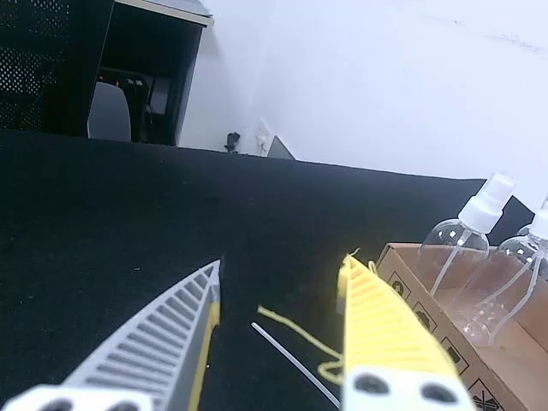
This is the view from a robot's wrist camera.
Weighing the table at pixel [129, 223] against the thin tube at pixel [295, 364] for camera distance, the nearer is the thin tube.
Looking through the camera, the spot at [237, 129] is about 210 cm away.
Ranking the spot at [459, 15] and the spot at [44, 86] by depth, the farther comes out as the spot at [459, 15].
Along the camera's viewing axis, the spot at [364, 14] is 119 cm out.
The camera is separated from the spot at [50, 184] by 35 cm.
